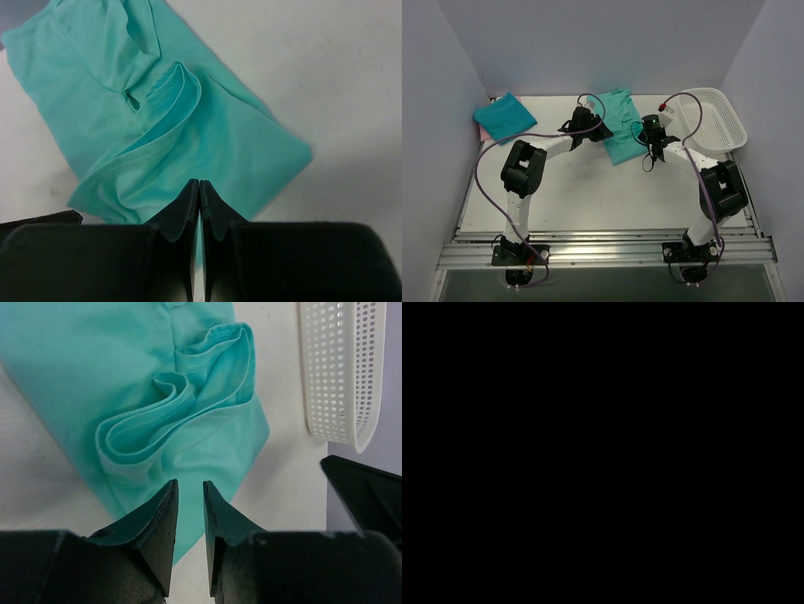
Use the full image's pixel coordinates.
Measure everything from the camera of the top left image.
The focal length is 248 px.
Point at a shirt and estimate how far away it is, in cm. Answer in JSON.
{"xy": [238, 138], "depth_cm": 24.1}
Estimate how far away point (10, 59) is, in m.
0.381
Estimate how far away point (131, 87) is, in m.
0.286
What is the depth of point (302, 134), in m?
0.231
